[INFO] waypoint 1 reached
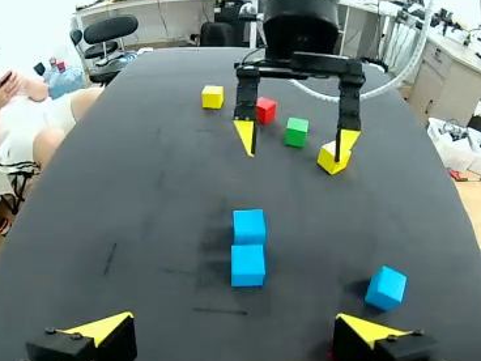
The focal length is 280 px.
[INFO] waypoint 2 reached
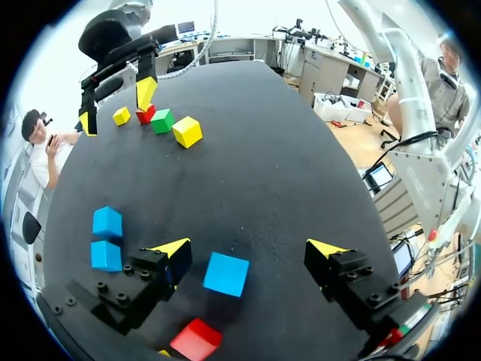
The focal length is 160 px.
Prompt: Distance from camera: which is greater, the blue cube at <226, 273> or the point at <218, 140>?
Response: point at <218, 140>

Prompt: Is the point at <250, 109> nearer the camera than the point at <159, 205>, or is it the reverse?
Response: point at <159, 205>

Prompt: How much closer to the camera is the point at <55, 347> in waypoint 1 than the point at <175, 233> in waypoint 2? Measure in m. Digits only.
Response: 0.096

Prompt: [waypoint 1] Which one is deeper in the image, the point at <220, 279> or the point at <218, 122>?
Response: point at <218, 122>

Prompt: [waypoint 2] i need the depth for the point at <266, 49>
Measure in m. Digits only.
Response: 1.938

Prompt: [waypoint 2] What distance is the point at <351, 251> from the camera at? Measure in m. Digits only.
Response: 0.070

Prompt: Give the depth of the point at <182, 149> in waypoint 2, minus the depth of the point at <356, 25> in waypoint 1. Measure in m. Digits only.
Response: -2.171

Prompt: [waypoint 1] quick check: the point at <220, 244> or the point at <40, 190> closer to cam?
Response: point at <220, 244>

